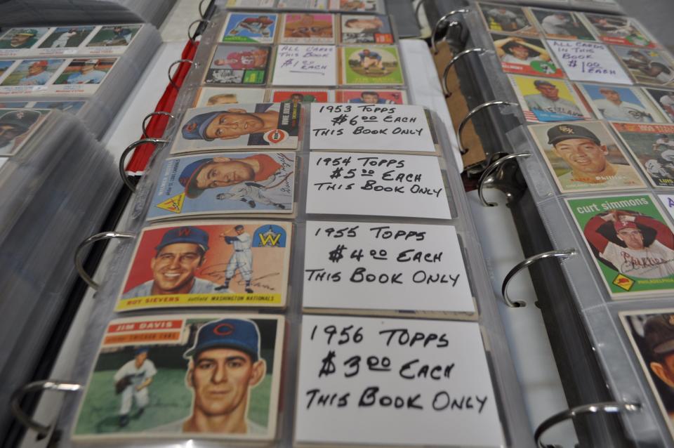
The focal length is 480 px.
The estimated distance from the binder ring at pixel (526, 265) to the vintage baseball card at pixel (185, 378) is 19.8 cm.
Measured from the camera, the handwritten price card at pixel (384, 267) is 25.9 cm away.
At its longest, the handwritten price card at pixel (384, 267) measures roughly 8.8 cm.
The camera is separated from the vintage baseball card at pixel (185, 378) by 21.8 cm.
